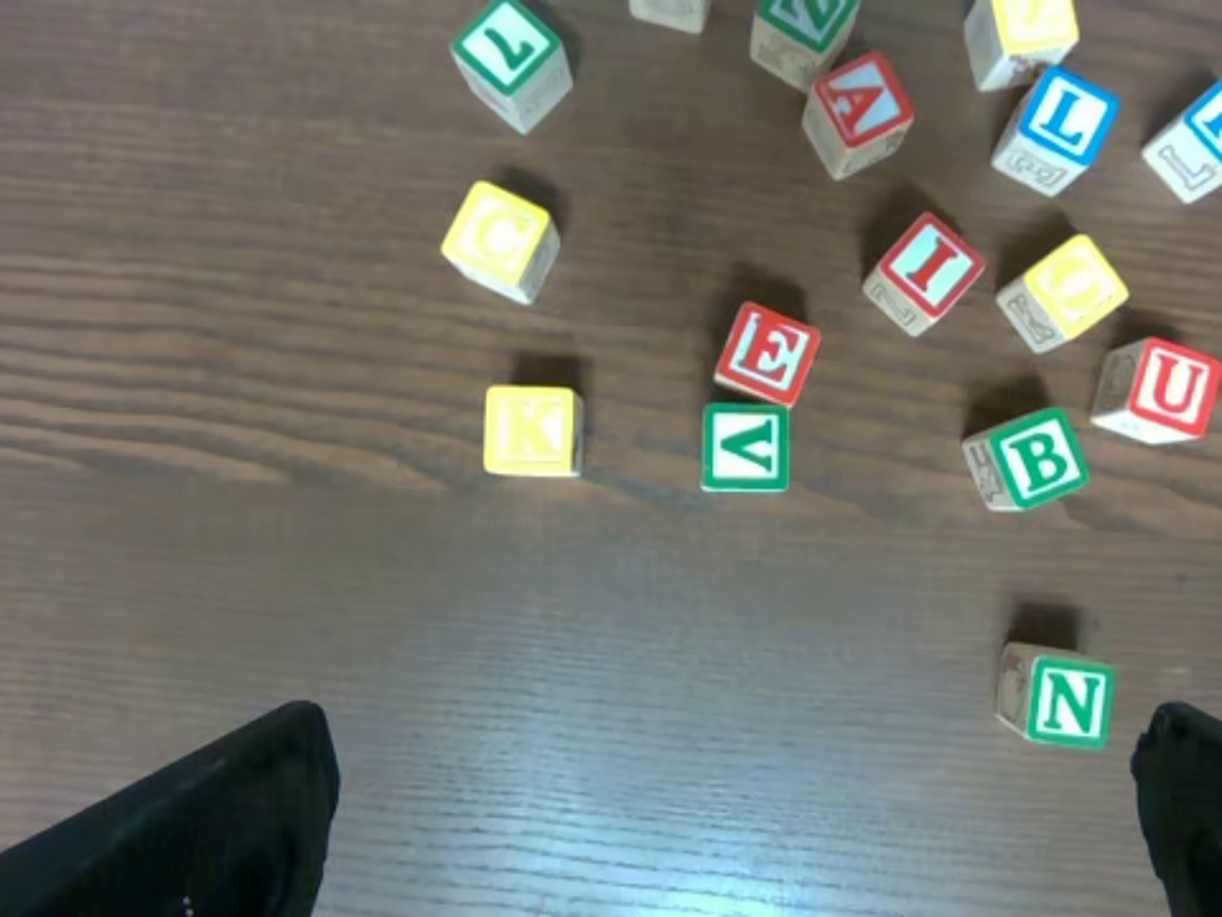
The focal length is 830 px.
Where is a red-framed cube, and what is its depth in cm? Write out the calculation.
Position in the image: (770, 347)
Opposite edges: (729, 341), (807, 372)
Size in pixels = √((807 - 729)² + (372 - 341)²) = 84 px
Real size ≈ 3.0 cm
Depth = focal length · real size / size in pixels = 830 · 3.0 / 84 = 29.6 cm
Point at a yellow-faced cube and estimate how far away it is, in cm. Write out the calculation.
Position in the image: (1070, 291)
Opposite edges: (1038, 262), (1086, 328)
Size in pixels = √((1086 - 1038)² + (328 - 262)²) = 82 px
Real size ≈ 3.0 cm
Depth = focal length · real size / size in pixels = 830 · 3.0 / 82 = 30.4 cm
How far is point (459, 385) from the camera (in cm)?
31.8
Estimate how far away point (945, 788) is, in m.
0.32
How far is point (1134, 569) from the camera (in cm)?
32.6
